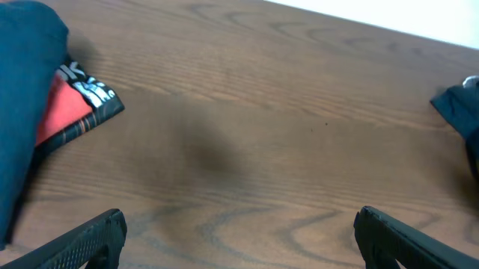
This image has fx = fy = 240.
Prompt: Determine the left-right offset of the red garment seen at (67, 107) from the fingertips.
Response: 22.5 cm left

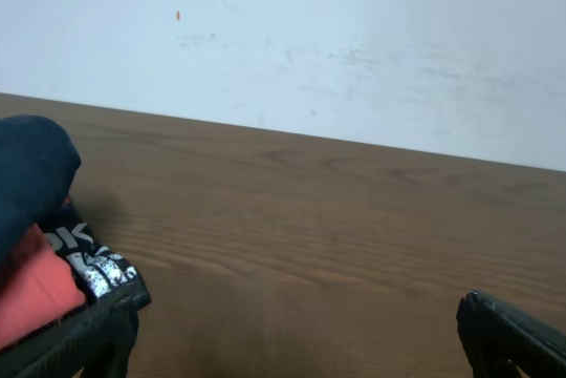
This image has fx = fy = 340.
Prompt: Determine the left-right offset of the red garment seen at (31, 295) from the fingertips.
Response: 17.2 cm left

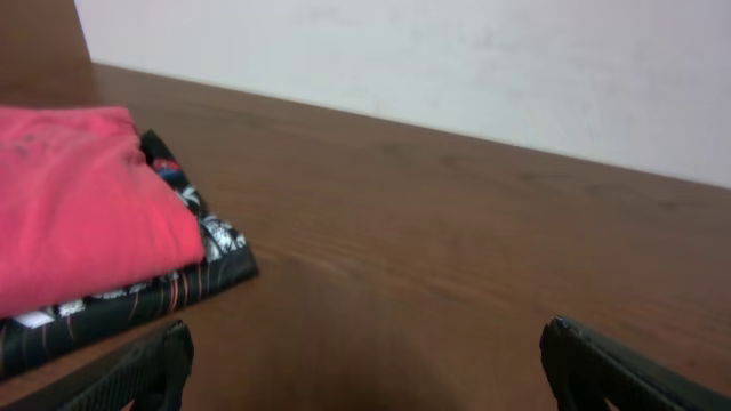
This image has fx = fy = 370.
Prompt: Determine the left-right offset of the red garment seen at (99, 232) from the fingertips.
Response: 16.3 cm left

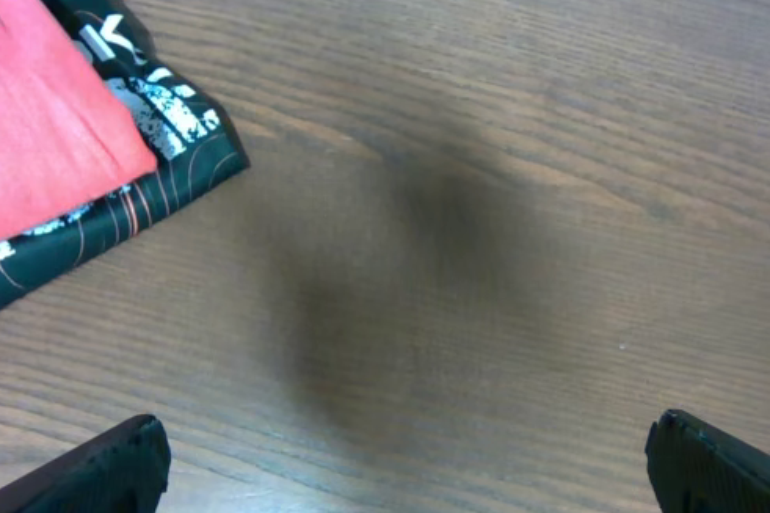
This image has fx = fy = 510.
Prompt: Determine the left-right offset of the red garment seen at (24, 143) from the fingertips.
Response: 15.8 cm left

